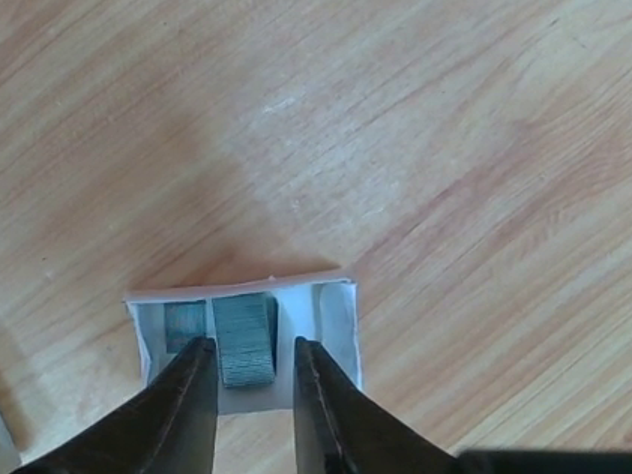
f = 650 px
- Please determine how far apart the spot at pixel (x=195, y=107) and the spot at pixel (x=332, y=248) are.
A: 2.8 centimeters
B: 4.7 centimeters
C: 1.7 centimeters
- B
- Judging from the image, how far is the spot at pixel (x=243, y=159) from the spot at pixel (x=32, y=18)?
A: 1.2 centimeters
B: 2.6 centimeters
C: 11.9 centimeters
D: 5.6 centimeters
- D
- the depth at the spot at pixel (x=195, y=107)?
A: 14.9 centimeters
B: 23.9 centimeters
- A
